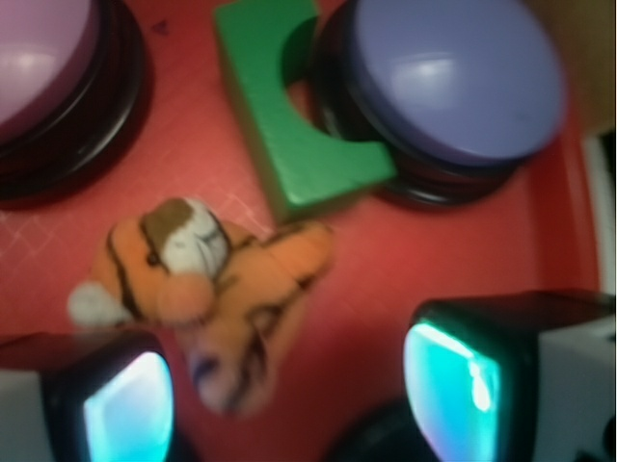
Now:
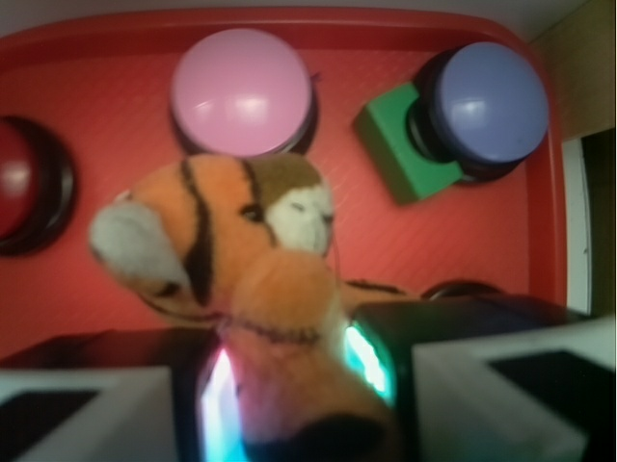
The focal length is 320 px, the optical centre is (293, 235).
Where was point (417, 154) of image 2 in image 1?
[316, 142]
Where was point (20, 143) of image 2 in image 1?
out of view
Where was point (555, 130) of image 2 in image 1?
[572, 118]
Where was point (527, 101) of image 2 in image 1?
[529, 51]
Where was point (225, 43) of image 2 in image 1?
out of view
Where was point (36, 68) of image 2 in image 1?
out of view
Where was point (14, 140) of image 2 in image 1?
out of view
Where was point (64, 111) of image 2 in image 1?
out of view
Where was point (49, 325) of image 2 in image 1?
out of view
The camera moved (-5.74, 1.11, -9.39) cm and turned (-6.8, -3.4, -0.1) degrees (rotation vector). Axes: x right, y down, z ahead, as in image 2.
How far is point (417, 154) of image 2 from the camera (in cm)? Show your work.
In image 1: (316, 142)
Lens distortion: small
Corrected for the turn = (316, 142) rotated by (6.8, 3.4, 0.1) degrees = (337, 98)
Parallax in x = 337 - 417 = -80 px
Pixels from centre = 337 - 293 = 44 px
Depth = (focal length · move right - pixels from centre · move ahead) / parallax = (320 · (-5.74) - 44 · (-9.39)) / (-80) = (-1836.8 - (-413.16)) / (-80) = -1423.64 / (-80) = 17.8 cm
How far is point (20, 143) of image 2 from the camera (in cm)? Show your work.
In image 1: out of view, so can't triangulate
Depth by eye ≈ 16.1 cm
